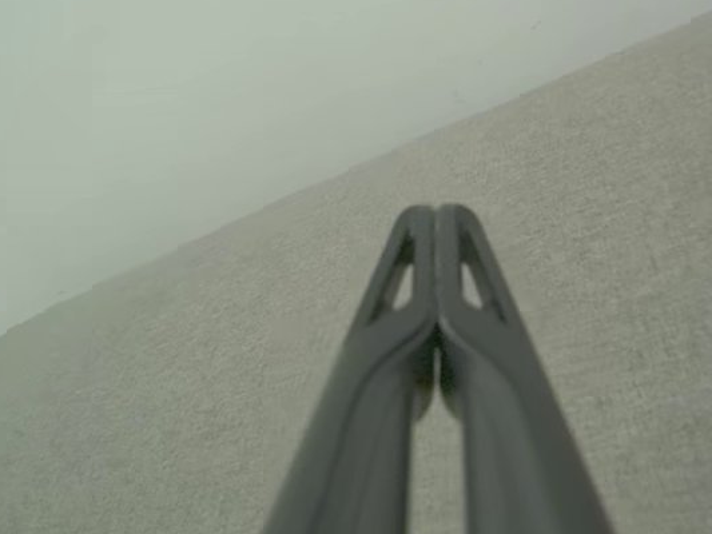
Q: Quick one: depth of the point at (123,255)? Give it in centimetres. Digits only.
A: 90.9
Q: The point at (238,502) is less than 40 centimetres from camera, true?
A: yep
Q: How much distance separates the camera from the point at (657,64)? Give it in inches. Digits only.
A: 14.6
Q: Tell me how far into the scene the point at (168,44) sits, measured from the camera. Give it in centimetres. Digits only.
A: 69.2
